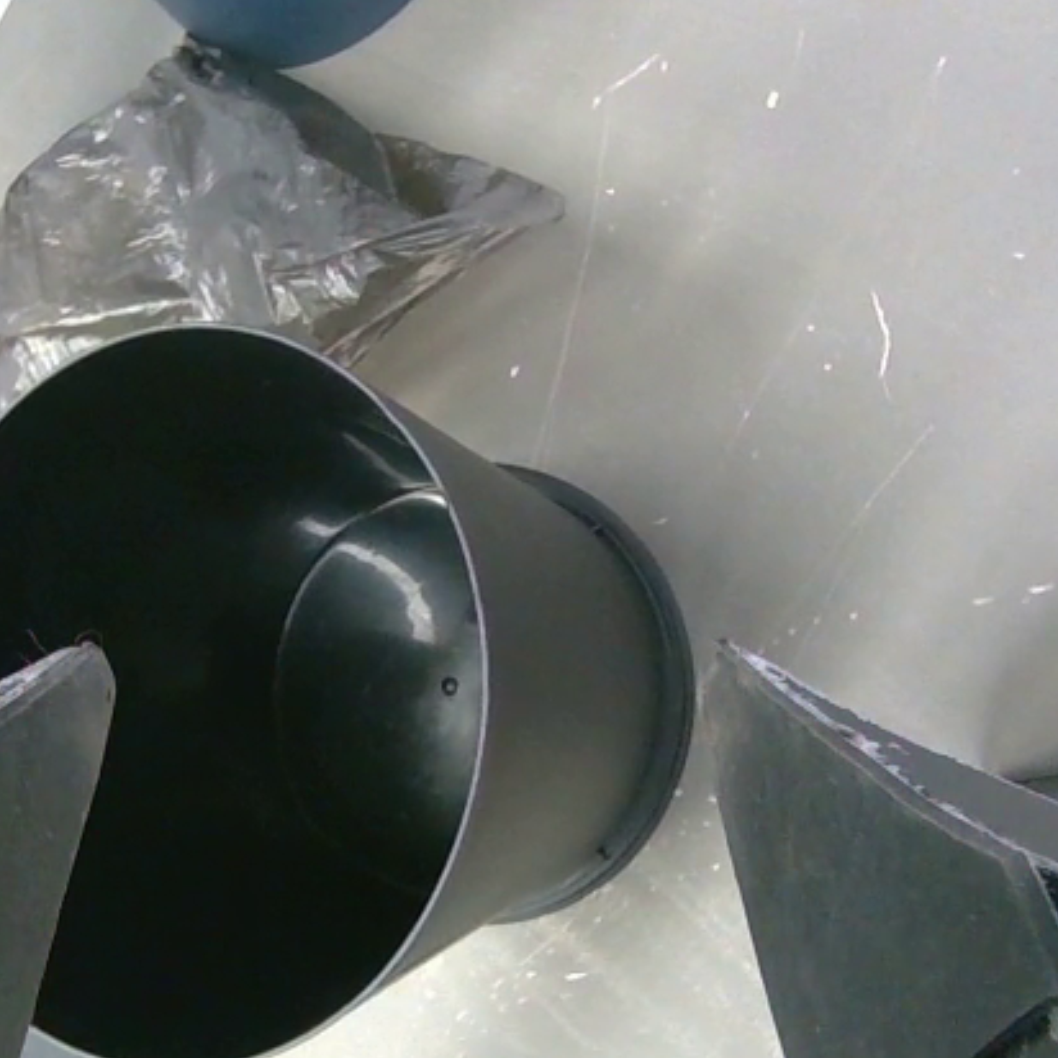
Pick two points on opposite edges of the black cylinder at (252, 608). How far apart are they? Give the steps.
Real span ≈ 20.8 cm
Edge pixels: (120, 342), (426, 956)
Span in the image = sqrt((426 - 120)^2 + (956 - 342)^2) = 686 px
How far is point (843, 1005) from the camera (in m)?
0.101
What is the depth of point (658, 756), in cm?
47.4
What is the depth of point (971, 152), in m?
0.464
